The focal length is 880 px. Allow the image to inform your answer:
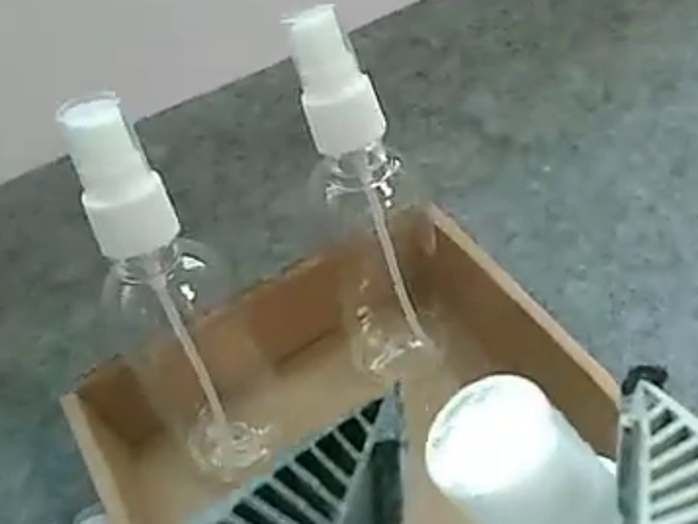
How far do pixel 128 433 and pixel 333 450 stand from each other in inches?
9.21

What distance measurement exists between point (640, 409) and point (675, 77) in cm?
36.4

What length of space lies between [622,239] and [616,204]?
0.073 feet

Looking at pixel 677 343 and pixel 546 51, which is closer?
pixel 677 343

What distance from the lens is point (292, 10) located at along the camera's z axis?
49.3 centimetres

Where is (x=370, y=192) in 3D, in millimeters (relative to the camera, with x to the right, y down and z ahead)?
(7, -22, 286)

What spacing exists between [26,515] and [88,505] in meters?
0.023

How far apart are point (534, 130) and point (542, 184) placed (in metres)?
0.040

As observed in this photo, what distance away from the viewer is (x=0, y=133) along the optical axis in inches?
18.09

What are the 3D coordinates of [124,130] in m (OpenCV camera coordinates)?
(-0.060, -0.035, 0.244)

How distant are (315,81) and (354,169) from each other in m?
0.032

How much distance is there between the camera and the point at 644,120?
42.4 cm

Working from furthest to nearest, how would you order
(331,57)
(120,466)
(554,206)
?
(554,206) → (120,466) → (331,57)

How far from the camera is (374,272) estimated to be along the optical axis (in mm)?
310

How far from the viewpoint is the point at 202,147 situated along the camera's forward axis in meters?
0.467

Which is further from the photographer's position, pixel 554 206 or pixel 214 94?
pixel 214 94

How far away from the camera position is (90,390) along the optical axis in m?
0.320

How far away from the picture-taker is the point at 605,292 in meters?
0.355

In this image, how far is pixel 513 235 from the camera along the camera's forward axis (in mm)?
386

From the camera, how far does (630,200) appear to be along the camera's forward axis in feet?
1.273

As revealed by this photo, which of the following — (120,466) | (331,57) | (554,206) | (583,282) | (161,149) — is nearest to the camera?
(331,57)

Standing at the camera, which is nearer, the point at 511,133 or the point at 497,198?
the point at 497,198

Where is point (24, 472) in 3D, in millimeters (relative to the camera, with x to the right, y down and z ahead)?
(-122, 80, 347)
